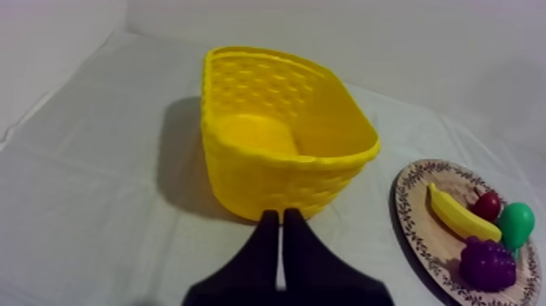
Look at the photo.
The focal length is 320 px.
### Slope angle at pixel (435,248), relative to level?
8°

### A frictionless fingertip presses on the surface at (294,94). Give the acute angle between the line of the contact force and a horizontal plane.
10°

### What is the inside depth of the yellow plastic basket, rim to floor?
11.2 centimetres

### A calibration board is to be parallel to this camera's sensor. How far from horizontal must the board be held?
51°

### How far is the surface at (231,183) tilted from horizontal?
80°

